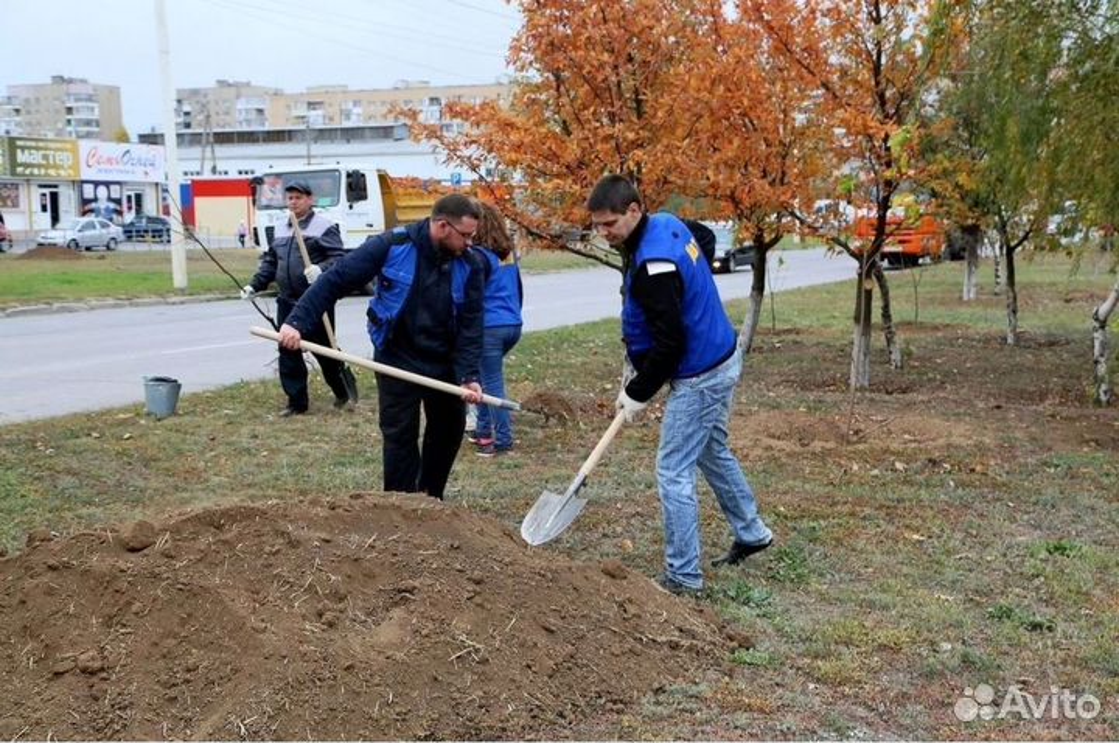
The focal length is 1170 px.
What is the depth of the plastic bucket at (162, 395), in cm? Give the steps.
Endpoints: (162, 376), (162, 419)
True size ≈ 34.8 cm
Apparent size = 419 − 376 = 43 px
Depth = focal length × true size / apparent size = 1170 × 34.8 / 43 = 946.9 cm
